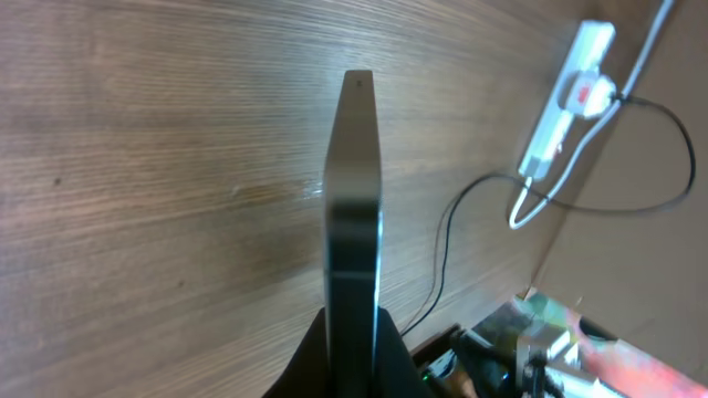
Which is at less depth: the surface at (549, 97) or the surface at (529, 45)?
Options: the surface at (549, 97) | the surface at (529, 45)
the surface at (529, 45)
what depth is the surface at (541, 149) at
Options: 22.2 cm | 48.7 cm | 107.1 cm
48.7 cm
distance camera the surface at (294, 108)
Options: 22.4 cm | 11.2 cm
22.4 cm
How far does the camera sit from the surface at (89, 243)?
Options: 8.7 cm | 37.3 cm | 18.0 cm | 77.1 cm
18.0 cm
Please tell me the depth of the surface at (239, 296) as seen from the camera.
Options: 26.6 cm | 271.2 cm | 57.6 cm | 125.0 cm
26.6 cm
